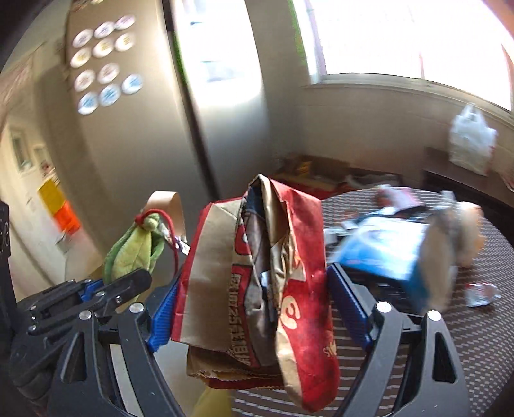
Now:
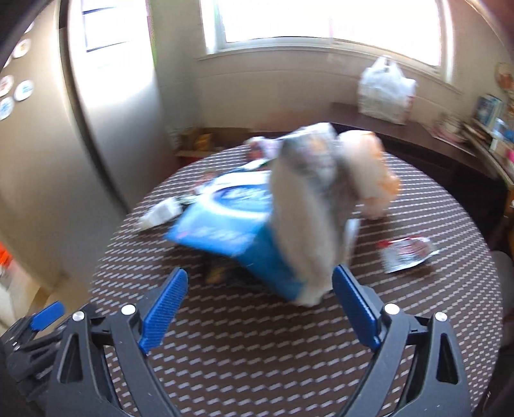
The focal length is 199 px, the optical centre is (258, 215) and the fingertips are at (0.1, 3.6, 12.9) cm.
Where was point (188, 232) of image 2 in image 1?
[359, 260]
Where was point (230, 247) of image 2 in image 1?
[396, 275]
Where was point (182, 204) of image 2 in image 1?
[336, 235]
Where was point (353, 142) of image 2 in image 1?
[467, 212]
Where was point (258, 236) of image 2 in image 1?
[414, 270]
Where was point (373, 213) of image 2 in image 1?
[465, 262]
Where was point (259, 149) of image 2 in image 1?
[386, 197]
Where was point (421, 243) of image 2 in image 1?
[490, 288]
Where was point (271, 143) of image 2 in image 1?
[396, 193]
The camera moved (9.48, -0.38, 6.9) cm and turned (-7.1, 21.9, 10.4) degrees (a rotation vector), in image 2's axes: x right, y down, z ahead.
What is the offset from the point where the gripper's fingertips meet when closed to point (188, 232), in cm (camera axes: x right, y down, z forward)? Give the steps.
Match in image 1: (359, 260)
Lens distortion: too large to triangulate
Estimated depth ≈ 16.5 cm
Right of the camera ≈ -6.1 cm
Down from the camera ≈ 1.4 cm
Offset = (right, down, depth) − fingertips = (-6.1, 1.4, 16.5) − (0.1, 3.6, 12.9) = (-6.2, -2.2, 3.6) cm
Would closing now pinch that exact spot? no
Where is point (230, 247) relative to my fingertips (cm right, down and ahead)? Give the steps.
Match in image 1: (396, 275)
Lens distortion: too large to triangulate
Estimated depth ≈ 13.5 cm
Right of the camera = (x − centre x) × depth ÷ focal length = (230 − 258) × 13.5 ÷ 199 = -1.9 cm
Down from the camera = (y − centre y) × depth ÷ focal length = (247 − 215) × 13.5 ÷ 199 = 2.2 cm
Offset = (right, down, depth) − fingertips = (-1.9, 2.2, 13.5) − (0.1, 3.6, 12.9) = (-2.0, -1.4, 0.6) cm
Would closing now pinch that exact spot? maybe
